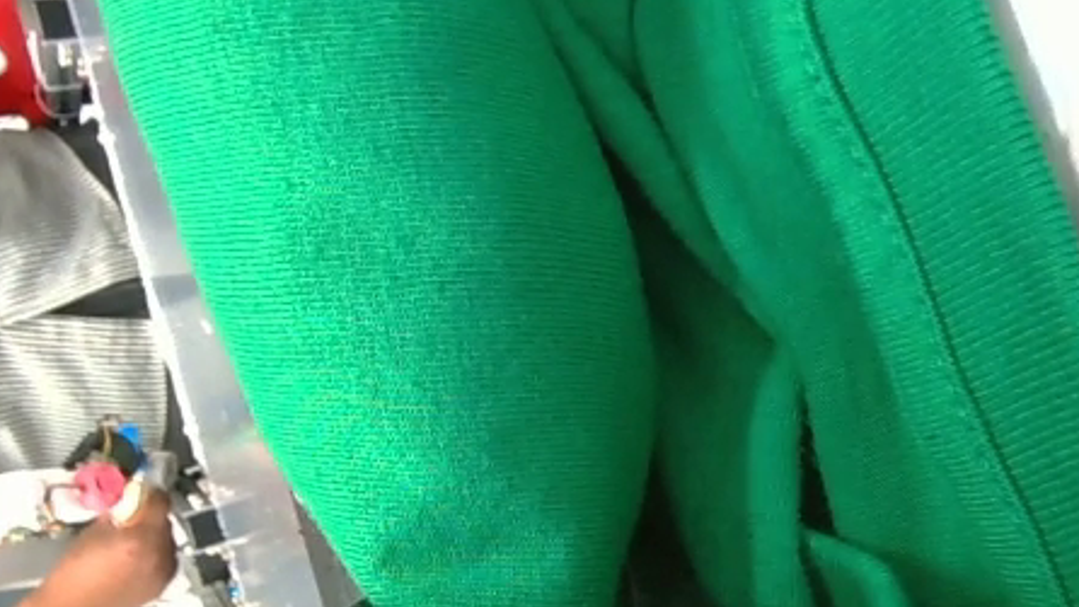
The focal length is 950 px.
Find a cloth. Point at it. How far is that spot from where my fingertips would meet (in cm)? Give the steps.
Where the fingertips would meet: pixel (551, 525), depth: about 14.9 cm
Cloth: pixel (472, 1), depth: about 9.0 cm
Ahead = object depth - fingertip depth = 9.0 - 14.9 = -5.9 cm
Right of the fingertips: about -0.5 cm
Down from the fingertips: about -5.7 cm
Straight-line distance = sqrt(ahead^2 + right^2 + down^2) = sqrt((-5.9)^2 + (-0.5)^2 + (-5.7)^2) = 8.2 cm
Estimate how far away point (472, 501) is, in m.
0.090
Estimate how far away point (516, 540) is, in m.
0.092
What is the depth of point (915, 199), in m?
0.087
